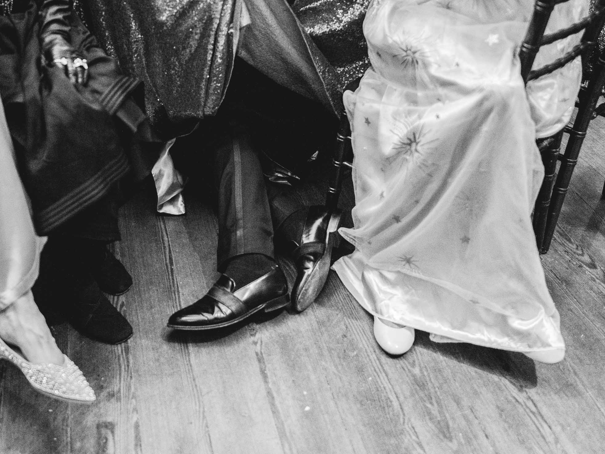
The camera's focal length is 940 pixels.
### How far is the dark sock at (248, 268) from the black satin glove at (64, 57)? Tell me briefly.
It's about 0.52 m.

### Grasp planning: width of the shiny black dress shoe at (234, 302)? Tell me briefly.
I'd estimate 0.09 m.

